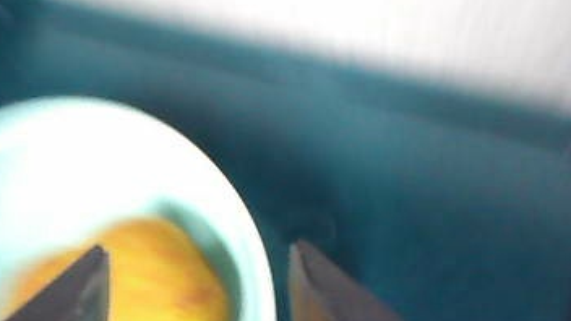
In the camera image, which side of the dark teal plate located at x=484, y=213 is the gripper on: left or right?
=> Left.
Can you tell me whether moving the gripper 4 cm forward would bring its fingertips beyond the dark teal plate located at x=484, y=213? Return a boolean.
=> False
